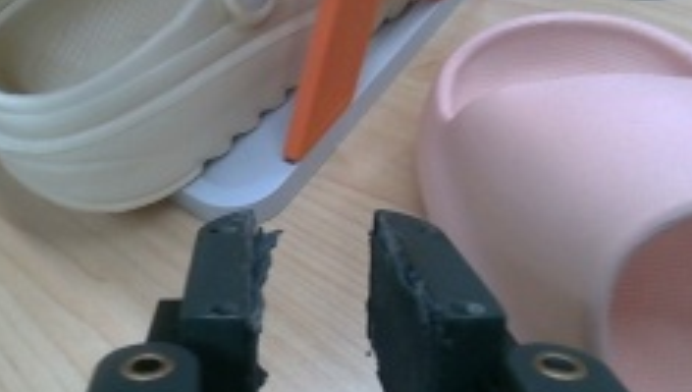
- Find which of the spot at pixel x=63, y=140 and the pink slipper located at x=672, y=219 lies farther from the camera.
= spot at pixel x=63, y=140
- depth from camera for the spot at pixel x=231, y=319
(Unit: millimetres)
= 74
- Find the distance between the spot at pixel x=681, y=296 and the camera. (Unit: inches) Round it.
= 8
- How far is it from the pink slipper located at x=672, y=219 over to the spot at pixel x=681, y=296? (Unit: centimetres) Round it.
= 8
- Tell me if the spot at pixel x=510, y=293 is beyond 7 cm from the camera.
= Yes
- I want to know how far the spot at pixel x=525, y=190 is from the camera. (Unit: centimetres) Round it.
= 16
